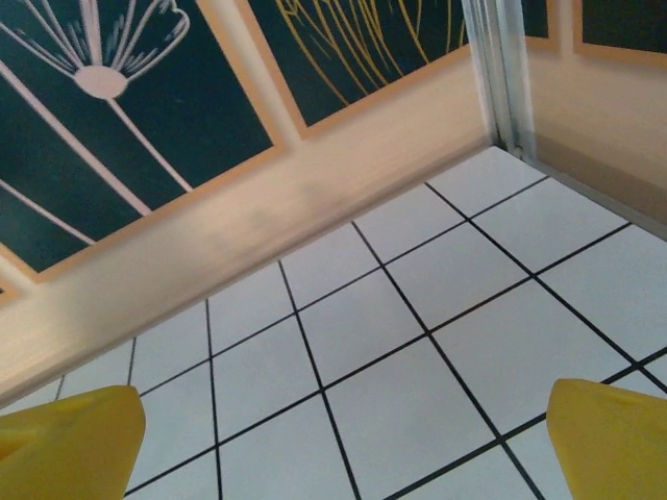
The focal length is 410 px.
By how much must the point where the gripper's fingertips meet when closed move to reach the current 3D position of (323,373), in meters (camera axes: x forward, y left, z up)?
(0.261, 0.010, -0.068)

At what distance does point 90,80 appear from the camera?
1.261 ft

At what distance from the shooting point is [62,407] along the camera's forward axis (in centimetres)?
8.0

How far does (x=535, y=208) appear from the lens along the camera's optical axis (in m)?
0.398

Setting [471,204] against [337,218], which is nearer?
[471,204]

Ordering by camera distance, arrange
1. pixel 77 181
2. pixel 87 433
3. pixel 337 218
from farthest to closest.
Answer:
pixel 337 218 > pixel 77 181 > pixel 87 433

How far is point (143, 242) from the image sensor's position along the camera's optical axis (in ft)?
1.570

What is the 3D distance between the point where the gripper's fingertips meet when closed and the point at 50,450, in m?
0.055

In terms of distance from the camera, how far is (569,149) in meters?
0.447

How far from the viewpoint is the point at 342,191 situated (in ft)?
1.692

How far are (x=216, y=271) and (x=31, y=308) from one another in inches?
8.49

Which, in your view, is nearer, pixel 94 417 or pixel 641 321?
pixel 94 417

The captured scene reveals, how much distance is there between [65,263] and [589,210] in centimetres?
54.9

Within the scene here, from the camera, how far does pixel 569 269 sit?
0.334m

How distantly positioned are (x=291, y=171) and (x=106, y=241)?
0.226 m

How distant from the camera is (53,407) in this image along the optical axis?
0.080m

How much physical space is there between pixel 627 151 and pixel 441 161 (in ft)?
0.660

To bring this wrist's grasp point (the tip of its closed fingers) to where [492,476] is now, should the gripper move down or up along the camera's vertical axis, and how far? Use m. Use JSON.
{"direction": "down", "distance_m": 0.102}

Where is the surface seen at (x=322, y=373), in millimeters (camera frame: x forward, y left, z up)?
(354, 9, -103)

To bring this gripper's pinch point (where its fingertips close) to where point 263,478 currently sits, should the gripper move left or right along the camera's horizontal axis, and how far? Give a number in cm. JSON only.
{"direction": "left", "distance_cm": 5.4}

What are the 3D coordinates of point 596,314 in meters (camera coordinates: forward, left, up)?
(0.298, -0.192, -0.044)

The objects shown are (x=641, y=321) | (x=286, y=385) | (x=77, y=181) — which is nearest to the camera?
(x=641, y=321)

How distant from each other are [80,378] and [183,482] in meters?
0.236

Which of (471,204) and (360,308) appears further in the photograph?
(471,204)

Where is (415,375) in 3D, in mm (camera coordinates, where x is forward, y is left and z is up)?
(319, -64, -94)

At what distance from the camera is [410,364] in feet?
1.077

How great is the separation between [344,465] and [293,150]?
1.083 feet
